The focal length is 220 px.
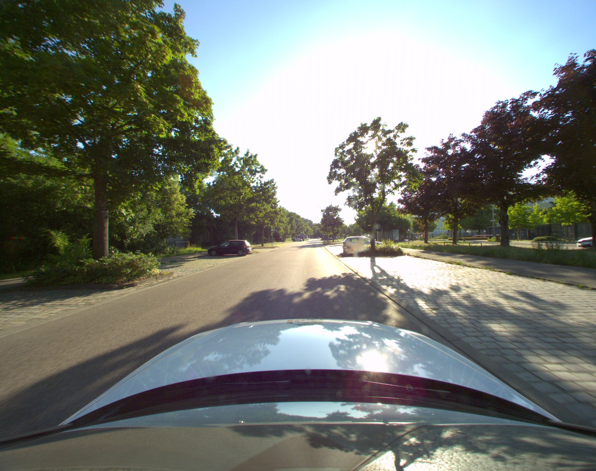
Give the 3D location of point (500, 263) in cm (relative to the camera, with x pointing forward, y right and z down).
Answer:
(944, 838, 124)

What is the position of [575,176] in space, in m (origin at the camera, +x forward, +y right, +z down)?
(11.19, 13.69, -2.84)

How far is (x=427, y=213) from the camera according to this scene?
97.7ft

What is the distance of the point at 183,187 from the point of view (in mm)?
12678

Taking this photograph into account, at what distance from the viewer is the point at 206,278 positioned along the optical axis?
933 cm

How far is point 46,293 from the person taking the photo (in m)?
7.02

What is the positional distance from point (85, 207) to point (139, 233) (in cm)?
496

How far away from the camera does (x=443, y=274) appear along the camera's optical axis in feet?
27.0

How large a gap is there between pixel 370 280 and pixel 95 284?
9.40 m

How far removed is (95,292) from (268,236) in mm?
60436

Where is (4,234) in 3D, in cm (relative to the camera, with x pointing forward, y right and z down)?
(1069, -1426, 4)

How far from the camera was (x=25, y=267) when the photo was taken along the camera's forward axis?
38.1 feet

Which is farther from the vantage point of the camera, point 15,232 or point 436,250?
point 436,250

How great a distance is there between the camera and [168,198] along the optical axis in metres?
24.7

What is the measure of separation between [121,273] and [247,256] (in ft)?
43.7

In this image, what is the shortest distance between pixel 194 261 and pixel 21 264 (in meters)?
8.30

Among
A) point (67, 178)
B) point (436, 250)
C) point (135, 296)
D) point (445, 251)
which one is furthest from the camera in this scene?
point (436, 250)

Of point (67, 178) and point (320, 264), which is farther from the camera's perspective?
point (320, 264)

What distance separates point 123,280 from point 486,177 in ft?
77.7

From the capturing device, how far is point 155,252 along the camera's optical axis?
2042 cm

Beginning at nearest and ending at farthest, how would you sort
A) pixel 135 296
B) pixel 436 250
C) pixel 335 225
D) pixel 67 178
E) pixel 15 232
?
pixel 135 296 → pixel 67 178 → pixel 15 232 → pixel 436 250 → pixel 335 225

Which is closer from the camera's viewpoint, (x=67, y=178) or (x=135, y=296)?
(x=135, y=296)

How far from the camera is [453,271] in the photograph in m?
8.92
